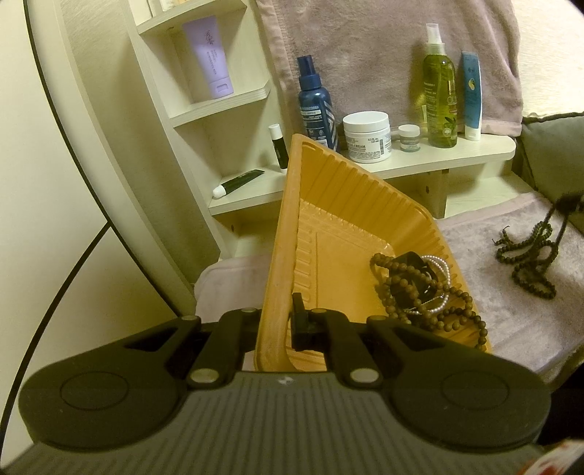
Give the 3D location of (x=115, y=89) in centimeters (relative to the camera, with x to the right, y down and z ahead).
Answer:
(-26.8, -22.5, 31.6)

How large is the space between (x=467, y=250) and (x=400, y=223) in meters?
0.10

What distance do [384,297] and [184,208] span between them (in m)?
0.36

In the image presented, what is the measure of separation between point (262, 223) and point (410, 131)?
10.88 inches

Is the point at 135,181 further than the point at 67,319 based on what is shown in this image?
Yes

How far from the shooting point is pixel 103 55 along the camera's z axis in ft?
0.91

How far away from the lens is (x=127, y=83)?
1.033 ft

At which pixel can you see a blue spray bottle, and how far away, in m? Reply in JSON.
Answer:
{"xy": [314, 106], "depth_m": 0.303}

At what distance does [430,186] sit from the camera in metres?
0.37

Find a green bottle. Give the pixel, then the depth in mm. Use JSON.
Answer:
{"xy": [440, 95], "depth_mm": 287}

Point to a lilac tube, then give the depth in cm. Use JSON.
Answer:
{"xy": [208, 62], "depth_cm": 26.5}

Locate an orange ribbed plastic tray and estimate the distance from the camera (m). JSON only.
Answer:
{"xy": [292, 219], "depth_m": 0.164}

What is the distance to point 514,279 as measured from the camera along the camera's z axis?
236mm

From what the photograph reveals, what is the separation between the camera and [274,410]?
0.05 m

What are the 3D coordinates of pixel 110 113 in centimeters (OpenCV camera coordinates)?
(-28.5, -19.4, 33.7)

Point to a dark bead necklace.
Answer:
(526, 256)

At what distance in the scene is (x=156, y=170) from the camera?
0.41m

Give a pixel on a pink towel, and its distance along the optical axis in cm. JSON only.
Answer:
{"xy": [493, 303], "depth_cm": 22.7}

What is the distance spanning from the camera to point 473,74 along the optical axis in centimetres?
27.3

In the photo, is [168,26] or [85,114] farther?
[85,114]

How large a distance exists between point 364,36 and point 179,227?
44.3cm

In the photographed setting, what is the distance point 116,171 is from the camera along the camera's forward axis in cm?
37.3

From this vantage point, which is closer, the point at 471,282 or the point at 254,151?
the point at 471,282
